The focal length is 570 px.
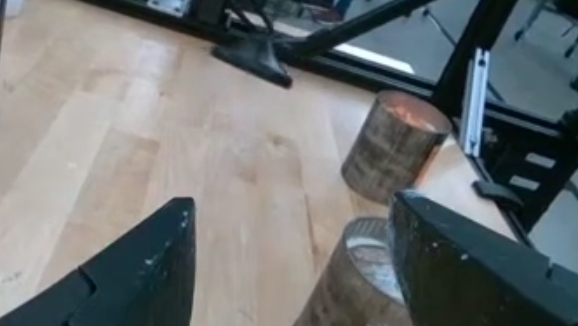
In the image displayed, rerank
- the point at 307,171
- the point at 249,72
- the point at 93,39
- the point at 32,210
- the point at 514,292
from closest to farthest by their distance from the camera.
the point at 514,292, the point at 32,210, the point at 307,171, the point at 93,39, the point at 249,72

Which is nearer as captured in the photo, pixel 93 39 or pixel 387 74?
pixel 93 39

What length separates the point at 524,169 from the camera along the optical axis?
90.7 cm

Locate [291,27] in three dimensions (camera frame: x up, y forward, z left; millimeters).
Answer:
(214, 878, -3)

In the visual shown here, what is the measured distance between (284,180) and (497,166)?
0.488m

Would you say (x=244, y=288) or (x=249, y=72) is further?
(x=249, y=72)

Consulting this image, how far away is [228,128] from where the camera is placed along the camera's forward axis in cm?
57.8

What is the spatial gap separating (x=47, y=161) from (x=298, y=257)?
211mm

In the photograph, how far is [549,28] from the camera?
556.2cm

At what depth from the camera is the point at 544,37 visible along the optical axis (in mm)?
5561

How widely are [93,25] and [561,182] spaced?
733mm

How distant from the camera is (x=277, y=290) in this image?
411 millimetres

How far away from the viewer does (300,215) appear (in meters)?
0.500

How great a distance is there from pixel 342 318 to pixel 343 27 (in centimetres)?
52.6

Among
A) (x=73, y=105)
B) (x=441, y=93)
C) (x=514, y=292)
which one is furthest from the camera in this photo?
(x=441, y=93)

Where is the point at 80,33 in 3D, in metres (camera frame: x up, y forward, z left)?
(0.152, 0.637, 0.246)

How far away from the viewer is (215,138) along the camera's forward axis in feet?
1.809

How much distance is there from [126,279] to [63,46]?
59.2 cm

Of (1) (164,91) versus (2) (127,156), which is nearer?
(2) (127,156)

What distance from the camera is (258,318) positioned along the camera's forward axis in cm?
38.4

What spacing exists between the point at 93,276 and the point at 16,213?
13.55 inches

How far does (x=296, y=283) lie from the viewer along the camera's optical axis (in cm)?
42.6

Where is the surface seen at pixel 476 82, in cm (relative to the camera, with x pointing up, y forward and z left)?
(11.2, 79.9, -25.7)
